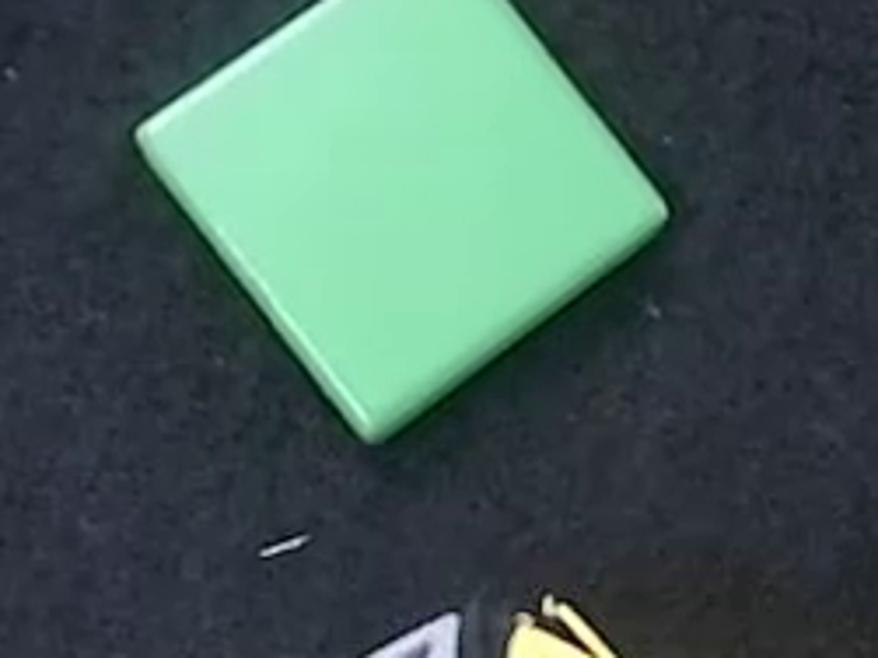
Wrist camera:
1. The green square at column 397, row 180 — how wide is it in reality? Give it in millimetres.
35 mm
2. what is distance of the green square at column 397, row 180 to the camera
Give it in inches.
5.7 in
